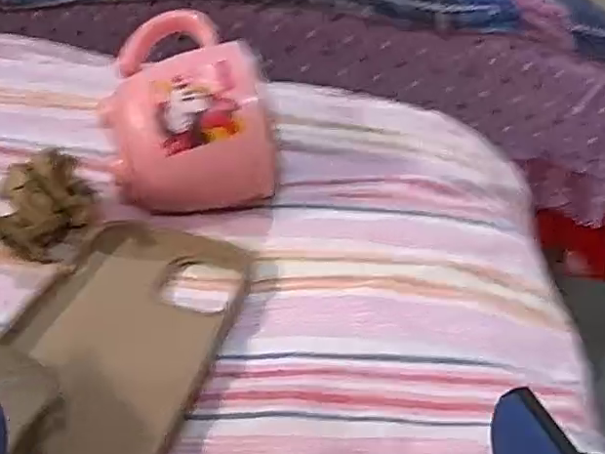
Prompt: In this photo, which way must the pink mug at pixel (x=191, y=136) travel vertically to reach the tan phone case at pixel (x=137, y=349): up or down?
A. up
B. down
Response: B

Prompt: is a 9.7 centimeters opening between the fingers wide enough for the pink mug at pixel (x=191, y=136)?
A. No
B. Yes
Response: B

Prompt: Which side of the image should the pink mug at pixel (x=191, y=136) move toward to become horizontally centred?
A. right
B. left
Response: A

